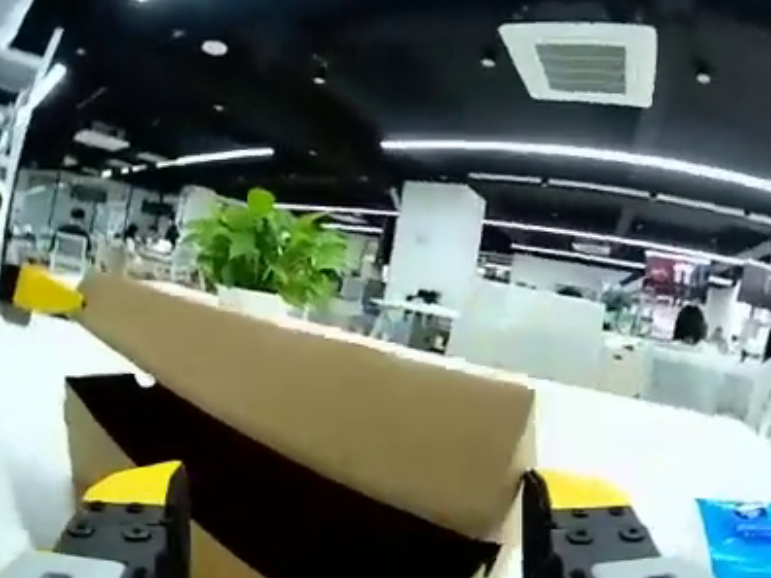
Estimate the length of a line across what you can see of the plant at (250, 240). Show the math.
True size: about 35.7 cm
Endpoints: (187, 227), (343, 261)
Apparent size = sqrt((343 - 187)^2 + (261 - 227)^2) = 160 px
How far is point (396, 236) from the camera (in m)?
5.288
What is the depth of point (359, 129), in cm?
420.8
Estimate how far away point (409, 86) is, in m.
3.153
